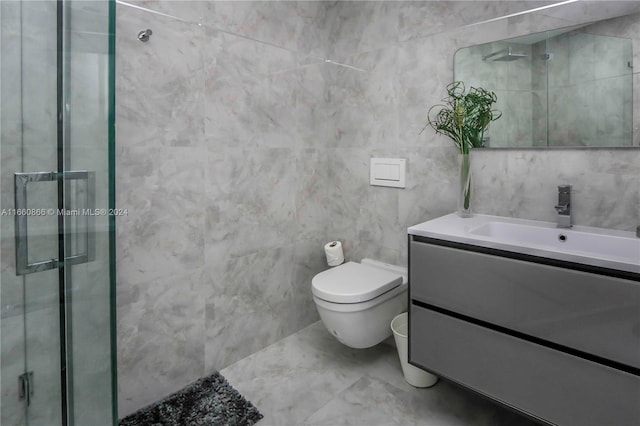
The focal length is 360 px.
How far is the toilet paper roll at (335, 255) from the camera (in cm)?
232.2
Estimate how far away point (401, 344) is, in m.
1.785
